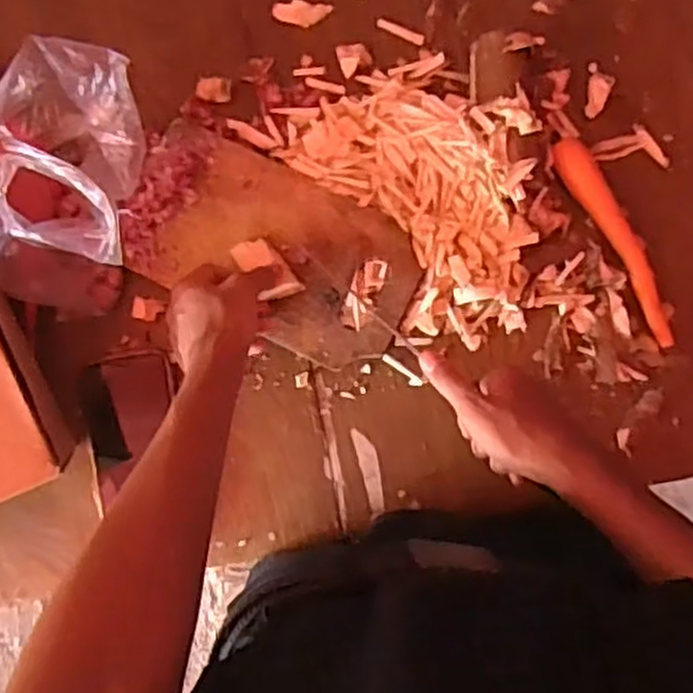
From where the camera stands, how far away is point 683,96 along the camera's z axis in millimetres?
684

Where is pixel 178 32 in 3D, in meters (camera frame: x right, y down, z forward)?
(-0.152, -0.283, 0.710)

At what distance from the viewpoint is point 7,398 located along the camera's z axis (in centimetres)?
55.1

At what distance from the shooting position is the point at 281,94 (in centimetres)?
68.8

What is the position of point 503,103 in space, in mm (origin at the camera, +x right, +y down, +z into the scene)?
(123, -192, 636)

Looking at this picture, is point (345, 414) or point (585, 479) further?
point (345, 414)

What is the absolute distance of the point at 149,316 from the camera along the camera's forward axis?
672 mm

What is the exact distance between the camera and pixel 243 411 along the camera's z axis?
671 mm

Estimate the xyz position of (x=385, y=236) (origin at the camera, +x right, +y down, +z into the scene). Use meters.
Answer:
(0.032, -0.091, 0.664)

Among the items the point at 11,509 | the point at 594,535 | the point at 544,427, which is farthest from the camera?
the point at 11,509

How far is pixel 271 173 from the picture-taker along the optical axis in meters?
0.670

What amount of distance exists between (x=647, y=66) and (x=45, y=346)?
564mm

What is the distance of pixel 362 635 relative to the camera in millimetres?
357

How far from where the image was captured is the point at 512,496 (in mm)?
646

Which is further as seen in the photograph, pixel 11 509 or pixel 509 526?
pixel 11 509

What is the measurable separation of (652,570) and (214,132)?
0.479 m

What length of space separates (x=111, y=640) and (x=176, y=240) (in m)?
0.405

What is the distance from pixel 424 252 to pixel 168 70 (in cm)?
28.3

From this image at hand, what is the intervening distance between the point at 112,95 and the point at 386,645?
429mm

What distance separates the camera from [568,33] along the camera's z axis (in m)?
0.689

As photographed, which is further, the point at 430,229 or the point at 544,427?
the point at 430,229

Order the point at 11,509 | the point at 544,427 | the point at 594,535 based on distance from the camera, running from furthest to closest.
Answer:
the point at 11,509 > the point at 544,427 > the point at 594,535

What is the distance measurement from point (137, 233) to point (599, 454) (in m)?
0.406
